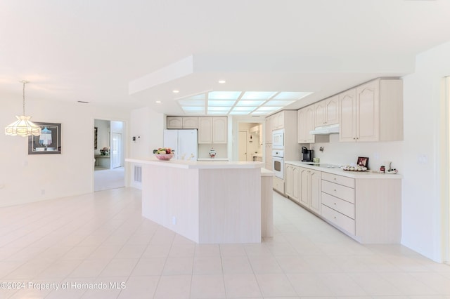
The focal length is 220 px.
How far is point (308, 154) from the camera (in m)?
5.328
